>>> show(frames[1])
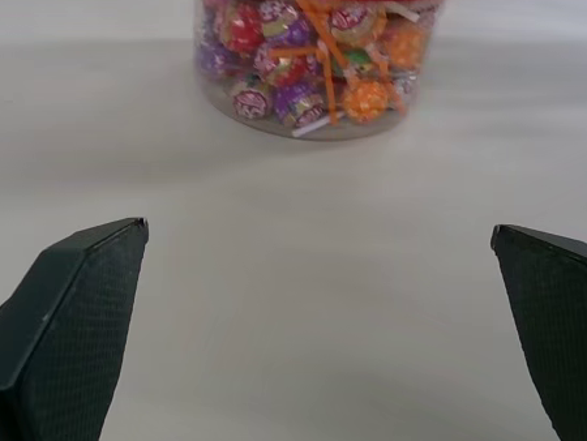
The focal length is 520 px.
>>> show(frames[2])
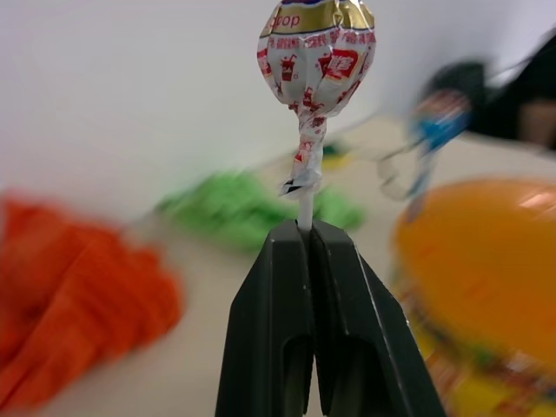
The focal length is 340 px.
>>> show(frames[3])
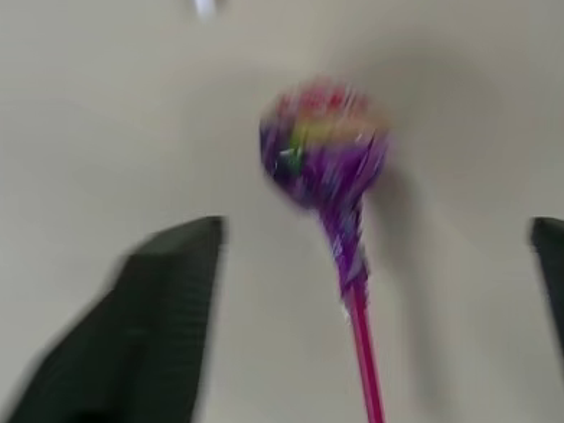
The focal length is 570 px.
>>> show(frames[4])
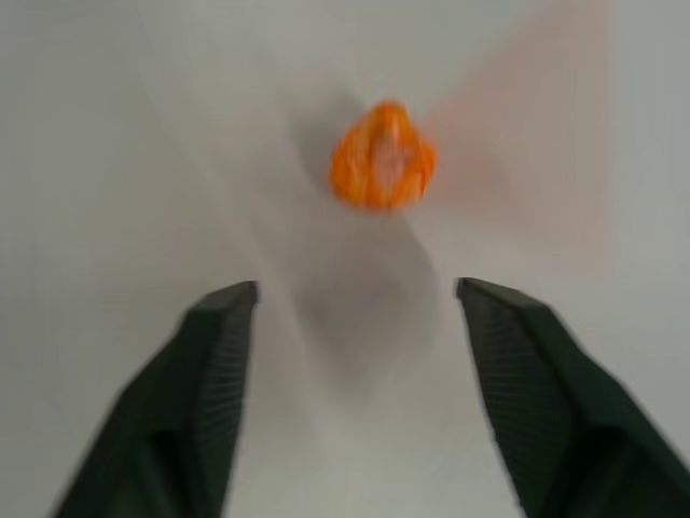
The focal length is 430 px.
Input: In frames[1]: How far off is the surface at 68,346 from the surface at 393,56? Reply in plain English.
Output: The actual distance between the surface at 393,56 and the surface at 68,346 is close to 20.8 centimetres.
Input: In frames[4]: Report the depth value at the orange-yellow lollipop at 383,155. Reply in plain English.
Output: Seen from the camera, the orange-yellow lollipop at 383,155 lies at a depth of 11.1 centimetres.
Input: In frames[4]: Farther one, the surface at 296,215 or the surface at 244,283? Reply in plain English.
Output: For the surface at 296,215 versus the surface at 244,283, the deeper object is the surface at 296,215.
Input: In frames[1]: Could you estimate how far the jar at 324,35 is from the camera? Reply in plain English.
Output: The estimated depth of the jar at 324,35 from the camera is 22.7 centimetres.
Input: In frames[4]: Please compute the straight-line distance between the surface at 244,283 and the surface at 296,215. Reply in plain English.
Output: The direct distance between the surface at 244,283 and the surface at 296,215 works out to 3.3 centimetres.
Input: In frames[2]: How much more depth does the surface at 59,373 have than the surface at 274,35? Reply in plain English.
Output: The difference in camera distance, the surface at 59,373 minus the surface at 274,35, is 21.2 centimetres.
